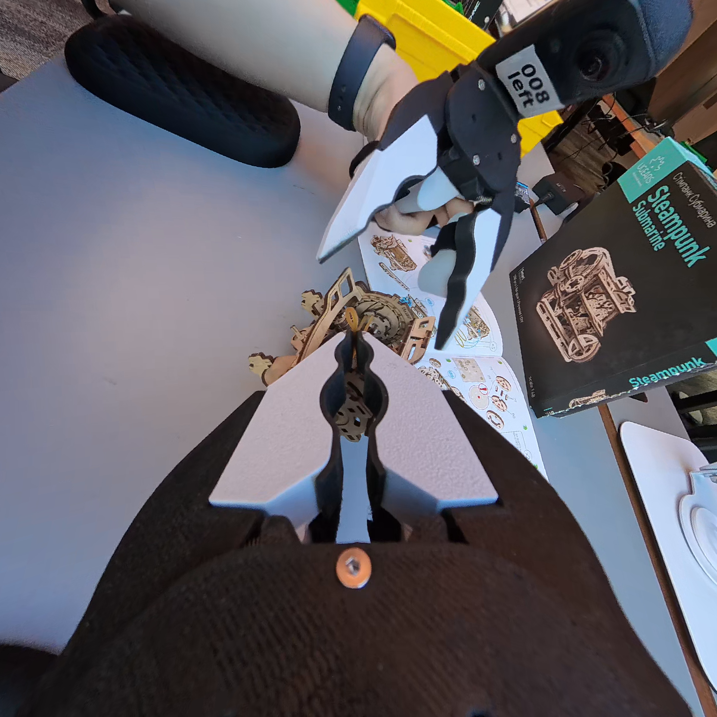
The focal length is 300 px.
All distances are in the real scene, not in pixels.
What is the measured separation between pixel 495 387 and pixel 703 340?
0.433 feet

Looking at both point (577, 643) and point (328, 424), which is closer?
point (577, 643)

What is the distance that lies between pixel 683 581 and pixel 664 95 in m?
7.985

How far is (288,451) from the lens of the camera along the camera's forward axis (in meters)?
0.075

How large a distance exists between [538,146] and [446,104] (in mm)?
759

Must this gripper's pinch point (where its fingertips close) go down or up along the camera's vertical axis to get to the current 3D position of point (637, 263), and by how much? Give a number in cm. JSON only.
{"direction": "up", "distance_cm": 6.3}

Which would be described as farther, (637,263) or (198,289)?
(637,263)

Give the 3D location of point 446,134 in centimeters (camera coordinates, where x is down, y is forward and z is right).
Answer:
(-13.7, 18.4, 5.4)

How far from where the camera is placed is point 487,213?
20.5cm

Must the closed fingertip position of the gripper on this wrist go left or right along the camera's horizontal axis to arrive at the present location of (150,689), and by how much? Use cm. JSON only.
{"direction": "left", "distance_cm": 2.5}

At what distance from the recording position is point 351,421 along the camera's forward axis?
0.481 ft

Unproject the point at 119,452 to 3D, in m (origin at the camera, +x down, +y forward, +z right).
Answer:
(0.048, 0.153, -0.121)

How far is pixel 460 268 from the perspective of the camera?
8.31 inches

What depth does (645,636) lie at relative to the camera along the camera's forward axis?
0.761 feet

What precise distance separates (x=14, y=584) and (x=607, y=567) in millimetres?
374

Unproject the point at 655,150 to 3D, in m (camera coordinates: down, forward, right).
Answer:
(-0.177, 0.256, 0.252)

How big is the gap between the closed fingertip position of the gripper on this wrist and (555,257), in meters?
0.290

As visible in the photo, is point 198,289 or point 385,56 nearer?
point 198,289

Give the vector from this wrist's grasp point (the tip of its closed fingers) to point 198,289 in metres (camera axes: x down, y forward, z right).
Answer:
(-0.034, 0.055, -0.110)

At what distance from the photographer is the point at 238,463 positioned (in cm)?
7.2

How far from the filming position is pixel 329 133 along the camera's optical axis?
1.194 ft

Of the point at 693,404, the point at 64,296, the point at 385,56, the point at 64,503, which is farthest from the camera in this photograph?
the point at 693,404

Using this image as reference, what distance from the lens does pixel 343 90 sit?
9.64 inches

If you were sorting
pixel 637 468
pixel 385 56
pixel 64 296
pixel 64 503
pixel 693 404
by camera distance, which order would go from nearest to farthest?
1. pixel 64 503
2. pixel 64 296
3. pixel 385 56
4. pixel 637 468
5. pixel 693 404

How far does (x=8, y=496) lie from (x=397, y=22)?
1.727 ft

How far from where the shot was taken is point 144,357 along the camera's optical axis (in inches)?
6.96

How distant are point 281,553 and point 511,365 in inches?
12.31
